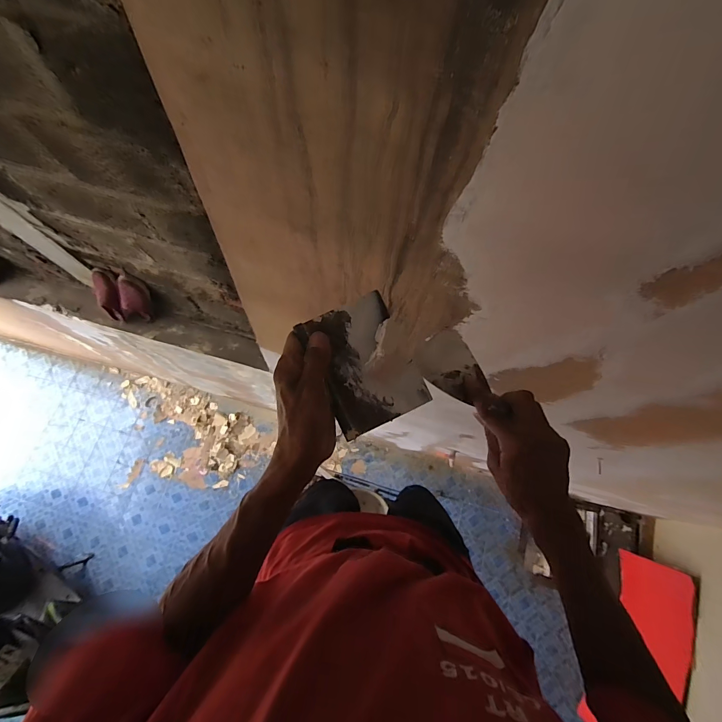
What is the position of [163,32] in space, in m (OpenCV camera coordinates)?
(-0.172, -0.286, 0.310)

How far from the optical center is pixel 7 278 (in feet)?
4.88

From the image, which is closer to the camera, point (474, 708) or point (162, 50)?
point (474, 708)

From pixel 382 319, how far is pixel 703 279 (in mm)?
357

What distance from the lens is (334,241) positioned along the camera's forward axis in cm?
50.8

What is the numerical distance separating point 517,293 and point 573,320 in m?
0.10

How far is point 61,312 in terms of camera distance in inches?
59.84

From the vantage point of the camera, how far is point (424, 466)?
258.2cm

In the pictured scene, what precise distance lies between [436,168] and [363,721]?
0.43 meters

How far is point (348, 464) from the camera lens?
259.1 centimetres

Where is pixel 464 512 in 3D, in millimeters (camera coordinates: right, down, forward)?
(723, 1061, 2498)

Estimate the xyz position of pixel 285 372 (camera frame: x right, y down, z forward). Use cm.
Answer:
(-6.6, 1.0, 31.4)

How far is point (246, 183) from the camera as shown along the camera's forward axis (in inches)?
17.80

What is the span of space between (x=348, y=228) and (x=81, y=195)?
78.4 centimetres

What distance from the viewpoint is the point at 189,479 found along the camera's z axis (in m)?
2.56

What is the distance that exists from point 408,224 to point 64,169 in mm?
840

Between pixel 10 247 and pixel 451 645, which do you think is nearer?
pixel 451 645

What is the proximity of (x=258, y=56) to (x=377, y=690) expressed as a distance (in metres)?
0.48

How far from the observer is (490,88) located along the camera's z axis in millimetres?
278

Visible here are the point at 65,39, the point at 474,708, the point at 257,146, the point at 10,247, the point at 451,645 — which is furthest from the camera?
the point at 10,247

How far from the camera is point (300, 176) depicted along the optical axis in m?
0.41

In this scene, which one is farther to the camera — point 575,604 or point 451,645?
point 575,604

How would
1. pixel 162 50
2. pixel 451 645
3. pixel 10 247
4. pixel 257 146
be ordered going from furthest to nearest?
pixel 10 247, pixel 257 146, pixel 162 50, pixel 451 645
